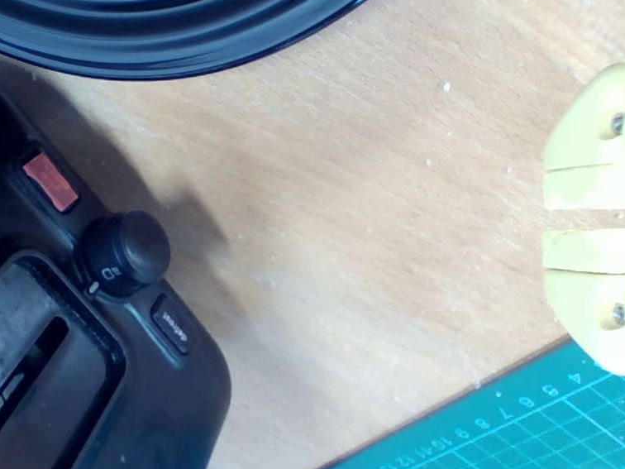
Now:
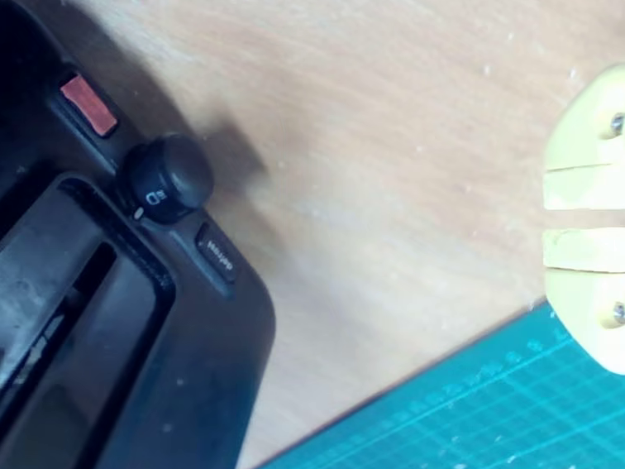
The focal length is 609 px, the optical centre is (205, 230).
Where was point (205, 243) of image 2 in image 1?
[160, 315]
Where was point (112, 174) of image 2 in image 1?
[70, 248]
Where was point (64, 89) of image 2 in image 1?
[27, 167]
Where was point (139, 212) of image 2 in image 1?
[94, 286]
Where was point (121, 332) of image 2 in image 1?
[68, 408]
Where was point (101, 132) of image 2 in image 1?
[61, 208]
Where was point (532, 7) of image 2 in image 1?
[469, 109]
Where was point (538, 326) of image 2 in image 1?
[486, 402]
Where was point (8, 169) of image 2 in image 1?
out of view
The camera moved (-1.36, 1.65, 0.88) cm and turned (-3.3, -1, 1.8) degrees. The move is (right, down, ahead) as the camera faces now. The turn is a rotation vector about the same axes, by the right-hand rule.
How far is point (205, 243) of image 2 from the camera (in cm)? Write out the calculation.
In image 1: (160, 315)
Lens distortion: small
Without the rotation = (160, 315) rotated by (3.3, 1, -1.8) degrees = (173, 281)
Disparity in y = 281 - 243 = 38 px
Pixels from centre = 281 - 230 = 51 px
Depth = (focal length * move down - pixels from centre * move ahead) / disparity = (609 * 1.65 - 51 * 0.88) / 38 = (1004.85 - 44.88) / 38 = 959.97 / 38 = 25.3 cm
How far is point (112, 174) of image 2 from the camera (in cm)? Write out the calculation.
In image 1: (70, 248)
Lens distortion: small
Without the rotation = (70, 248) rotated by (3.3, 1, -1.8) degrees = (81, 217)
Disparity in y = 217 - 174 = 43 px
Pixels from centre = 217 - 230 = -13 px
Depth = (focal length * move down - pixels from centre * move ahead) / disparity = (609 * 1.65 - (-13) * 0.88) / 43 = (1004.85 - (-11.44)) / 43 = 1016.29 / 43 = 23.6 cm
